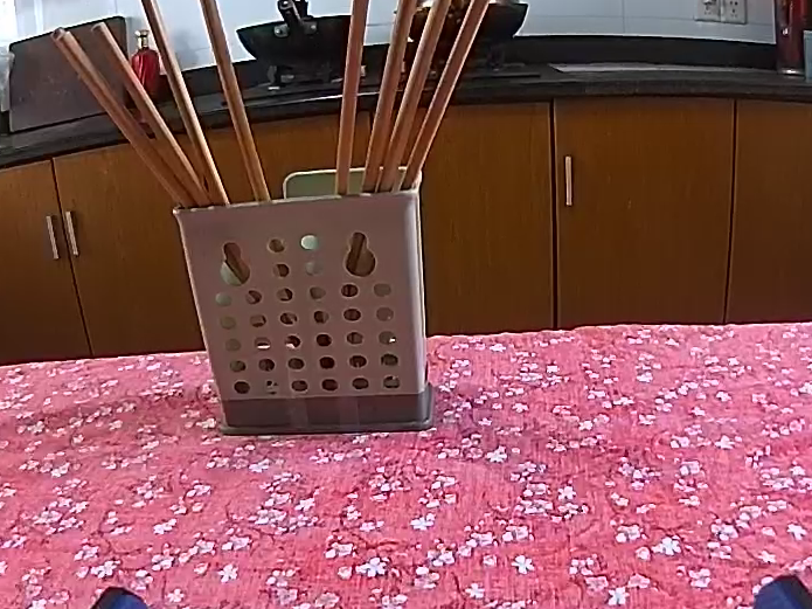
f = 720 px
> For grasp planning: is the width of the grey perforated utensil holder @ x=309, y=290 less than 10 cm? (Y/N)
N.
> the spot where the grey perforated utensil holder @ x=309, y=290 is: what camera-relative move (left/right, up/down, forward/back) gets the chopstick @ x=217, y=189 there?
4.5 cm right, 5.1 cm down and 3.0 cm forward.
